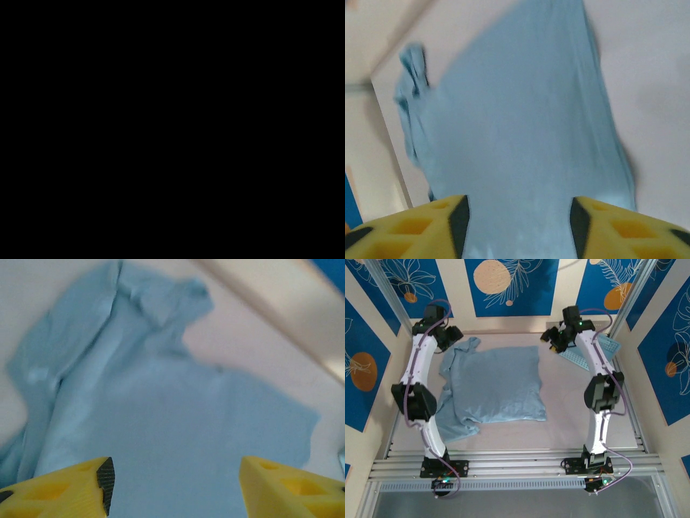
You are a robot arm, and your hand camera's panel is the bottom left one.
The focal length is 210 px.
find the forward offset of the t-shirt at (172, 411) from the fingertips along the approach axis
Report lengths in inches. A rough figure will do. Format: JSON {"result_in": 9}
